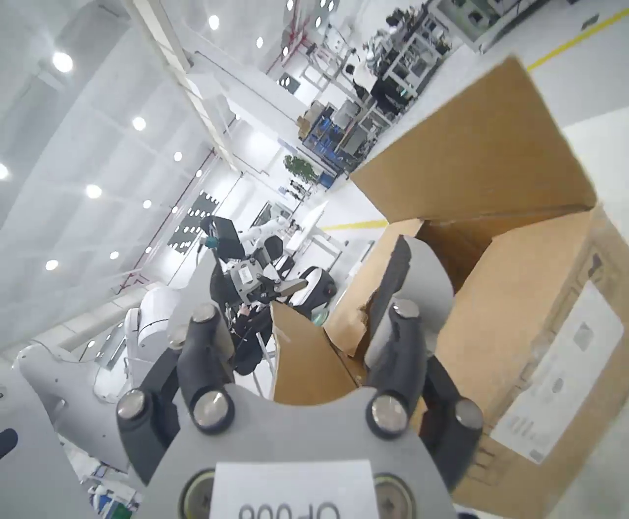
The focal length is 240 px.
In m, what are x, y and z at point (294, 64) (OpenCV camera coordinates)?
(-0.282, -5.293, 6.545)

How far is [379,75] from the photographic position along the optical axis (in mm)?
4287

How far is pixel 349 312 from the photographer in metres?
0.366

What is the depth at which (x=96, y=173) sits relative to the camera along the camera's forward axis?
16.143 feet

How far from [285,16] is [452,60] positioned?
515.2 cm

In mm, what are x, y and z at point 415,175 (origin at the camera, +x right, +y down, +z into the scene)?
(137, -92, 286)

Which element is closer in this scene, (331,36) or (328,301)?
(328,301)

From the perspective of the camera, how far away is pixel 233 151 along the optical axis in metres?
7.751

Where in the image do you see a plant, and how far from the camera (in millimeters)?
(300,169), 6983 millimeters

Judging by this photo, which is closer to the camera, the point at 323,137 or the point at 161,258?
the point at 323,137

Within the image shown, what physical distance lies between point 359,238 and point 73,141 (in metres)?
5.403

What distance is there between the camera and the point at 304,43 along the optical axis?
6.343 meters

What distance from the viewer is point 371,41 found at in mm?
4297

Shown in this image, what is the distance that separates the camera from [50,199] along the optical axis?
4.370 meters

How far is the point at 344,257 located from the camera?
2.895 metres

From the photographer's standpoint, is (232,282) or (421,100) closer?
(232,282)

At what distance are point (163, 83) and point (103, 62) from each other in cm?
137.6

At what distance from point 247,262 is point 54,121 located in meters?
5.544
